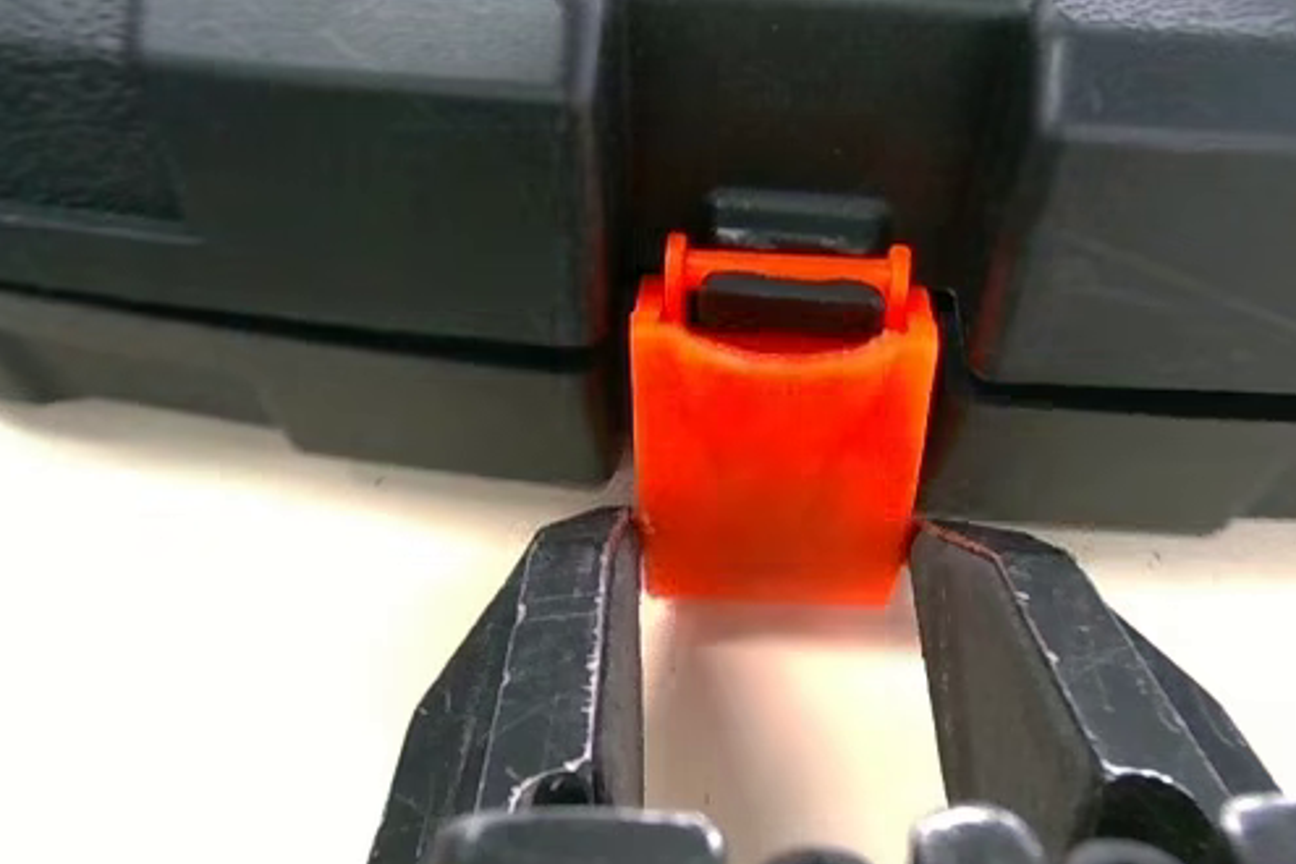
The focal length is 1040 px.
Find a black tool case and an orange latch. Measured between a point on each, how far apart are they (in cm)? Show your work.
Black tool case: at (336, 168), depth: about 8.4 cm
Orange latch: at (778, 365), depth: about 8.9 cm
Gap across the image: about 3.9 cm
Depth gap = 8.9 - 8.4 = 0.5 cm
Straight-line distance = sqrt(gap across the image^2 + depth gap^2) = sqrt(3.9^2 + 0.5^2) = 3.9 cm
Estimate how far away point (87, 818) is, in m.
0.107
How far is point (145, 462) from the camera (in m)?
0.134
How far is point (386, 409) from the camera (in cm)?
11.1
